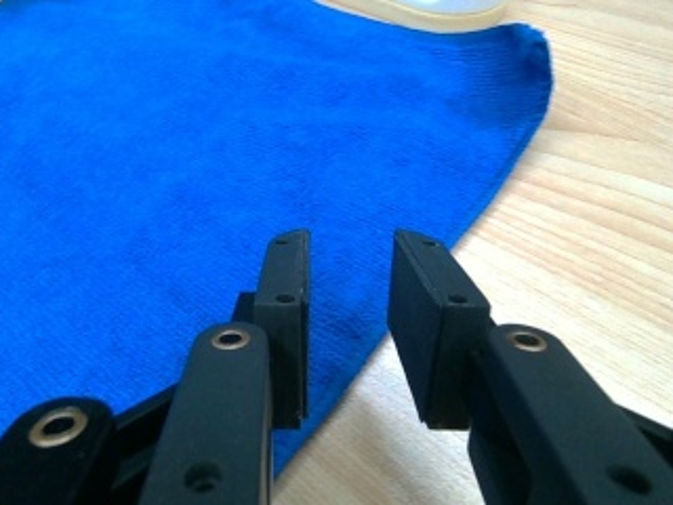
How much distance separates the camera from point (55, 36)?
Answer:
24.1 cm
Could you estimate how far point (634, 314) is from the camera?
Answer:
14.4 cm
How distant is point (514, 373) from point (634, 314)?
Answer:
10.5 cm
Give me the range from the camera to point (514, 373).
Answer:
6.3 cm
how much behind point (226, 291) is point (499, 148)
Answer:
3.6 cm
